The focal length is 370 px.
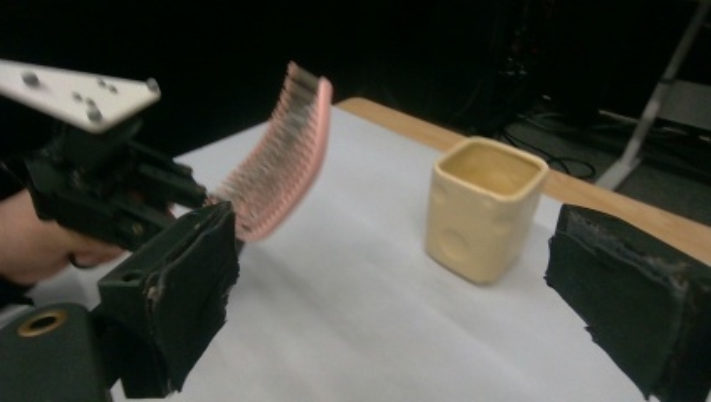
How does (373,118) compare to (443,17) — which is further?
(443,17)

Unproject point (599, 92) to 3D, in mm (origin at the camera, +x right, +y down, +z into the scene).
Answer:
(1040, -458, 1538)

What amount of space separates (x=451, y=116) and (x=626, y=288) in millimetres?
1769

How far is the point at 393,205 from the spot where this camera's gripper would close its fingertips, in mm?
342

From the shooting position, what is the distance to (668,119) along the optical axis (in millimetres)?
1429

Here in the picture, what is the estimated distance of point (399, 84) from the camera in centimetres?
161.8

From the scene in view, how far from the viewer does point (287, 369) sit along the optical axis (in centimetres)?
29.2

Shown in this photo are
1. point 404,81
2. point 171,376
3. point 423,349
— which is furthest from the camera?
point 404,81

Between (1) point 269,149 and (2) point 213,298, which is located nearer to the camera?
(2) point 213,298

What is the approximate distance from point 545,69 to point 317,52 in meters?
1.20

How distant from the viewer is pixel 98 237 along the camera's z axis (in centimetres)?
22.1

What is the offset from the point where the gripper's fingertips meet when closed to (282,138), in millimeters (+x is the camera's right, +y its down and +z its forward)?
(-53, -44, 109)

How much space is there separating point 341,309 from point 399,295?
57 millimetres

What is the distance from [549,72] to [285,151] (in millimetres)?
1996

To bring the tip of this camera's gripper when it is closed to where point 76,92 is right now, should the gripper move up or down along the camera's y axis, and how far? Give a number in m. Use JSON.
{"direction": "up", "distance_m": 0.068}

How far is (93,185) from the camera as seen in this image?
226 mm

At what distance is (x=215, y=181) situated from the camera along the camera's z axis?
0.51 metres

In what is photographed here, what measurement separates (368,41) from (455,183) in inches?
56.79

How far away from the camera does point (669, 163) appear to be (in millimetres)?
1573

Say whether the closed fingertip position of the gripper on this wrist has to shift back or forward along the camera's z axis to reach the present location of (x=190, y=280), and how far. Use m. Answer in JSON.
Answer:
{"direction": "back", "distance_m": 0.043}

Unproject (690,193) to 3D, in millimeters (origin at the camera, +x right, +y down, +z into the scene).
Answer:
(1309, -27, 1414)

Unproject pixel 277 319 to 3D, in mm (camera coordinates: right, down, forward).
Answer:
(-70, 108, 329)

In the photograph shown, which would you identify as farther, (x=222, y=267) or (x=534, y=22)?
(x=534, y=22)

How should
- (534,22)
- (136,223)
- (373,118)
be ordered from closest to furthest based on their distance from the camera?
(136,223), (373,118), (534,22)

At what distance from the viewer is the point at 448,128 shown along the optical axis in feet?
5.78

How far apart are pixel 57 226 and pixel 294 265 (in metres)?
0.20

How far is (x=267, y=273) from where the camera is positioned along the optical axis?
0.37m
